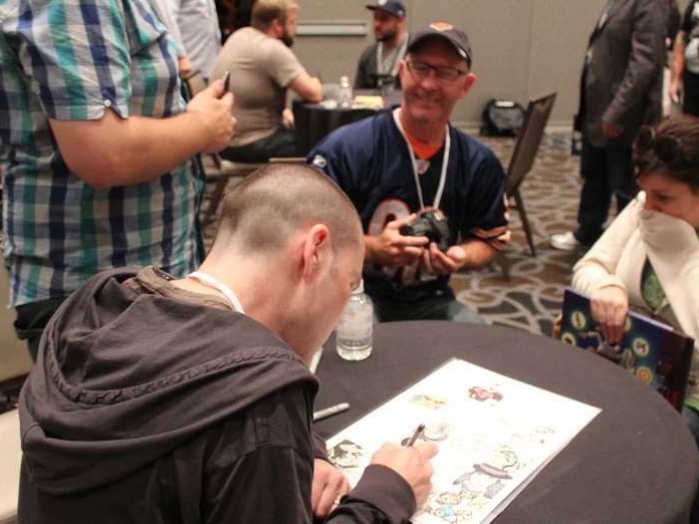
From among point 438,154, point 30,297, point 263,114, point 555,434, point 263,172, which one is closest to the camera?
point 263,172

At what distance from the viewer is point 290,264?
877 mm

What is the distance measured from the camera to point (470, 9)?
7.46 metres

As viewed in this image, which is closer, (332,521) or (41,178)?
(332,521)

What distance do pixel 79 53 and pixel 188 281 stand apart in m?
0.57

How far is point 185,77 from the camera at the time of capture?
10.8 ft

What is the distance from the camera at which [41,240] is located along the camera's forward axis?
1414 millimetres

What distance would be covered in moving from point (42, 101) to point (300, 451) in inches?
33.7

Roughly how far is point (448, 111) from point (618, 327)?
0.80 metres

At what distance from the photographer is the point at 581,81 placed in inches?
159

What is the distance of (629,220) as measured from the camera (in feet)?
6.51

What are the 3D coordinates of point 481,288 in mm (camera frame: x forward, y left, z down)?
(3716, -712, 143)

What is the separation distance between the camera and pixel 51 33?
1.20m

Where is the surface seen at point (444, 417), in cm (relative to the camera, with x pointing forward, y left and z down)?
(127, -17, 28)

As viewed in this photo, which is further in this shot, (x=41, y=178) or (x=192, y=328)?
(x=41, y=178)

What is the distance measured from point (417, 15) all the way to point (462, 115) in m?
1.23

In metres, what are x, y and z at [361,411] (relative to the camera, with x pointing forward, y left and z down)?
(1.30, -0.02, 0.28)

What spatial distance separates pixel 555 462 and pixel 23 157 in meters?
1.14

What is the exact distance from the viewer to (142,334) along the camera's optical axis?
767mm

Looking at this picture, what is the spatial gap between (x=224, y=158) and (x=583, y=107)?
2.23 meters

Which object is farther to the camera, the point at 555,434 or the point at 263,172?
the point at 555,434

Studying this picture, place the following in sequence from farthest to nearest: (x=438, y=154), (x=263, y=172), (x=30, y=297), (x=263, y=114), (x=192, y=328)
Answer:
1. (x=263, y=114)
2. (x=438, y=154)
3. (x=30, y=297)
4. (x=263, y=172)
5. (x=192, y=328)

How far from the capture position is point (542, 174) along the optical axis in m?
6.12
